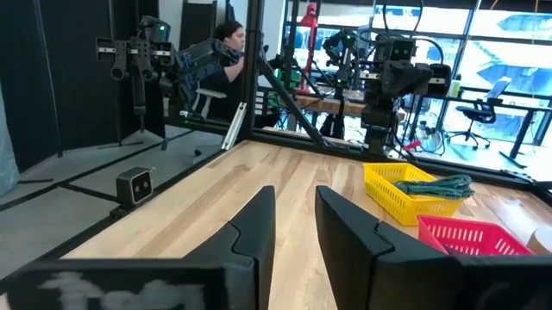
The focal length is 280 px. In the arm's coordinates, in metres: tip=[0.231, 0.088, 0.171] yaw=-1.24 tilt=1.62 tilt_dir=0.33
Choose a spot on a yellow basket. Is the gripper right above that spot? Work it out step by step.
Yellow basket: at (405, 206)
Going straight down, the gripper lands: below the picture
Gap right in the picture ~ 0.204 m
Gap up in the picture ~ 0.294 m
Picture right, in the arm's axes = (cos(yaw), sin(yaw)) = (cos(-1.24), sin(-1.24)) = (0.325, -0.946)
Picture up, in the arm's axes = (-sin(yaw), cos(yaw)) = (0.946, 0.325)
Move = gap right * picture right + gap up * picture up = 0.204 * (0.325, -0.946) + 0.294 * (0.946, 0.325) = (0.344, -0.097) m
Target = tip + move = (0.231, 0.088) + (0.344, -0.097) = (0.575, -0.009) m
Length of the move = sqrt(0.344**2 + (-0.097)**2) = 0.357 m
Lined up (within 0.02 m)? 0.357 >= 0.02, so no
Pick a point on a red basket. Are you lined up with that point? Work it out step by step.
Red basket: at (476, 238)
Going straight down, the gripper lands: below the picture
Gap right in the picture ~ 0.273 m
Gap up in the picture ~ 0.225 m
Picture right, in the arm's axes = (cos(yaw), sin(yaw)) = (cos(-1.24), sin(-1.24)) = (0.325, -0.946)
Picture up, in the arm's axes = (-sin(yaw), cos(yaw)) = (0.946, 0.325)
Move = gap right * picture right + gap up * picture up = 0.273 * (0.325, -0.946) + 0.225 * (0.946, 0.325) = (0.302, -0.185) m
Target = tip + move = (0.231, 0.088) + (0.302, -0.185) = (0.533, -0.097) m
Length of the move = sqrt(0.302**2 + (-0.185)**2) = 0.354 m
Lined up (within 0.02 m)? 0.354 >= 0.02, so no
